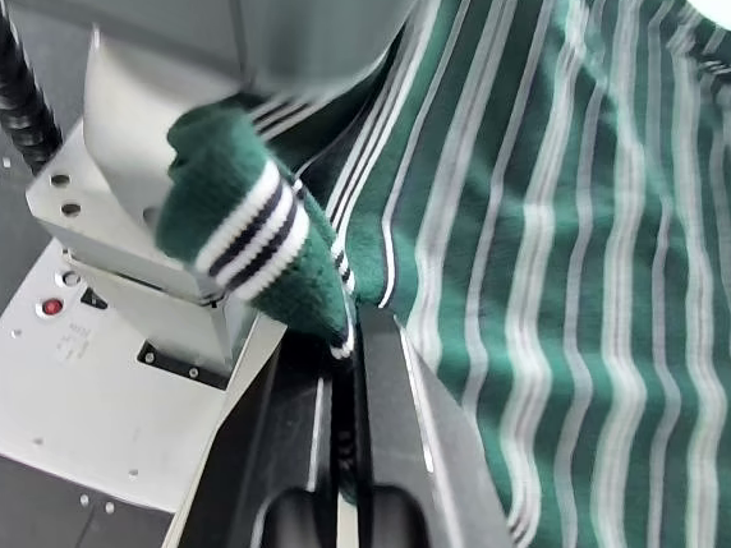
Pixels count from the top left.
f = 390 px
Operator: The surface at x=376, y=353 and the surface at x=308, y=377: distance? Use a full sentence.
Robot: The segment joining the surface at x=376, y=353 and the surface at x=308, y=377 has a length of 1.3 cm.
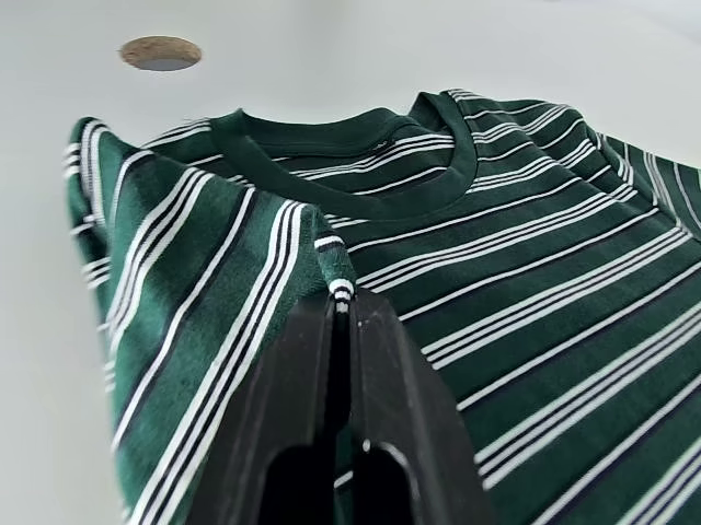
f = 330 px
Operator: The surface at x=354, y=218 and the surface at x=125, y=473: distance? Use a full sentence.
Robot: The segment joining the surface at x=354, y=218 and the surface at x=125, y=473 has a length of 12.4 cm.
